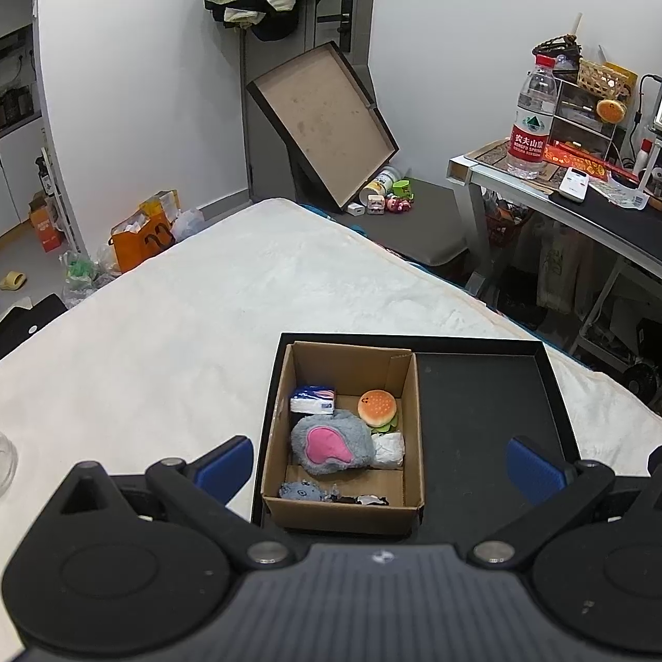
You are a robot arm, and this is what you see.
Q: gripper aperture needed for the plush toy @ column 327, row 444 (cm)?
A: roughly 6.3 centimetres
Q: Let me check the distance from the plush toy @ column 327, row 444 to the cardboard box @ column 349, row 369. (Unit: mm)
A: roughly 116 millimetres
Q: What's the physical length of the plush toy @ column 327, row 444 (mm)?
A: About 90 millimetres.
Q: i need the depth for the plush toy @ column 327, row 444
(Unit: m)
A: Looks like 0.407 metres.
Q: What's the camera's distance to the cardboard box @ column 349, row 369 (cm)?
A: Around 49.2 centimetres.
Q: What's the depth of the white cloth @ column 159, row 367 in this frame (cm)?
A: Its depth is about 55.1 centimetres.
